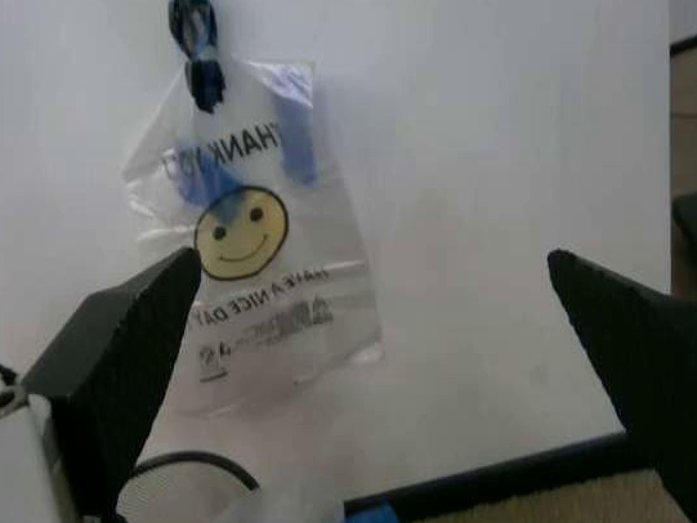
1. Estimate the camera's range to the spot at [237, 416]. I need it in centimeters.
61.6 centimeters.
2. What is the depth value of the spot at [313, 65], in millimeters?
Somewhere near 462 millimeters.
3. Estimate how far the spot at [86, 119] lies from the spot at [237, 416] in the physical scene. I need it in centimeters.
Looks like 36.6 centimeters.
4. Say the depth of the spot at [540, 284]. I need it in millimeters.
Somewhere near 562 millimeters.
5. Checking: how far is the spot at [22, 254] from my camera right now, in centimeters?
55.9 centimeters or so.
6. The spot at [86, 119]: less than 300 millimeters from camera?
No
